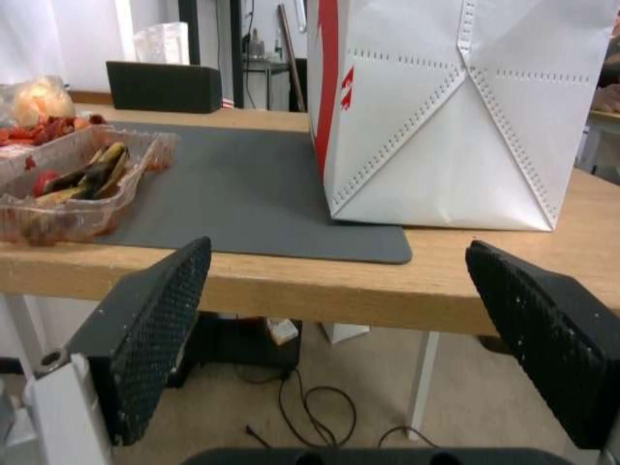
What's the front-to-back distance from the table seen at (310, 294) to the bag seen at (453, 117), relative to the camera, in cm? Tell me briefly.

Just about 6.1 centimetres.

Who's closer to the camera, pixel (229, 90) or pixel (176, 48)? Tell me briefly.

That's pixel (176, 48).

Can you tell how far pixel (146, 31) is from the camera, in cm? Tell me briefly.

It's roughly 69.0 centimetres from the lens.

